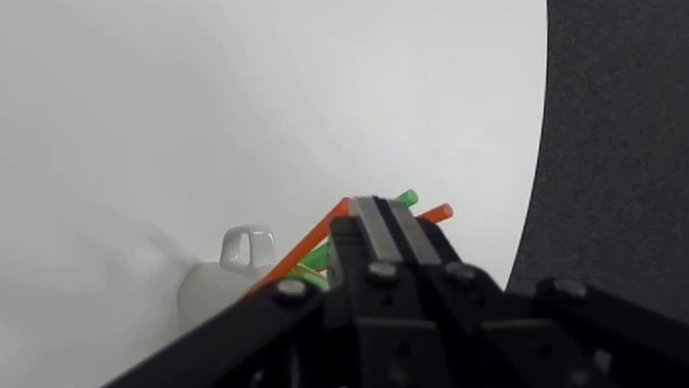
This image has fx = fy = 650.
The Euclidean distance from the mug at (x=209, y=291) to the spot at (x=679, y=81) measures 2.40m.
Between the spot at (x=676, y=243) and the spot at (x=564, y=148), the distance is 0.74m.
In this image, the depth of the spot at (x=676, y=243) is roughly 2.51m.
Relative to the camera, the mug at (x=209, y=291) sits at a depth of 0.46m.
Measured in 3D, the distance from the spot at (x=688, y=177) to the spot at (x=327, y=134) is 2.30m.
